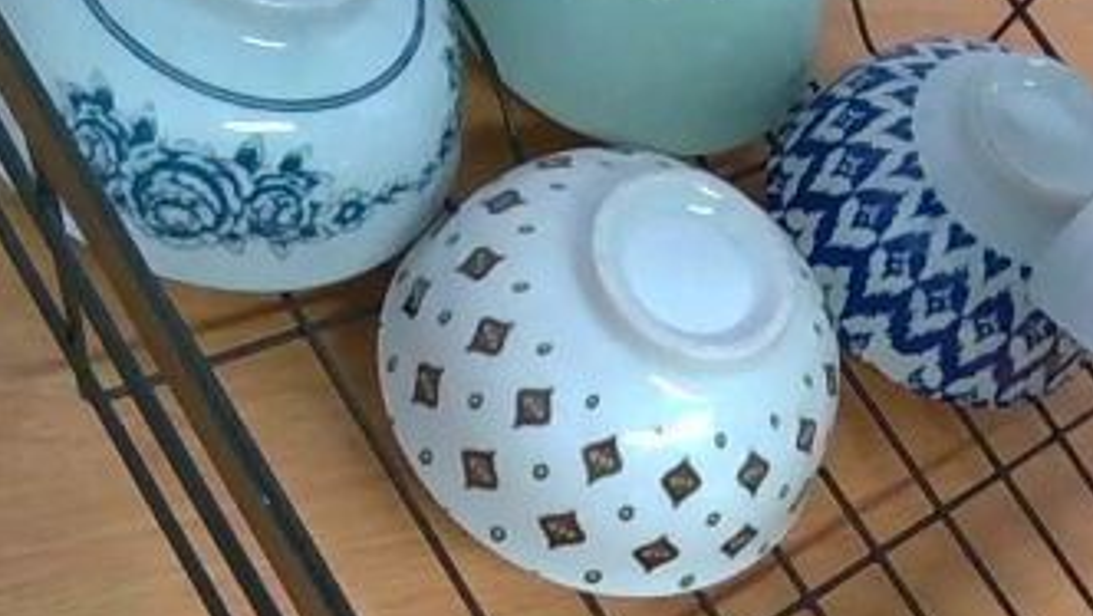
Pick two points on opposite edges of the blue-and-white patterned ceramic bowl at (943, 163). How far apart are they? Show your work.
Real size ≈ 9.7 cm
Edge pixels: (899, 383), (970, 41)
Size in pixels = √((970 - 899)² + (383 - 41)²) = 349 px
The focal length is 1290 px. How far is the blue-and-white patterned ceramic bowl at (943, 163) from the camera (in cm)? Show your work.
Depth = focal length · real size / size in pixels = 1290 · 9.7 / 349 = 35.9 cm
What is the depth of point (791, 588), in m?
0.351
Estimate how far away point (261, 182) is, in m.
0.270
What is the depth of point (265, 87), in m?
0.266
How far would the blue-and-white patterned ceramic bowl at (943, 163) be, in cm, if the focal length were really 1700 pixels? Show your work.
Depth = focal length · real size / size in pixels = 1700 · 9.7 / 349 = 47.2 cm
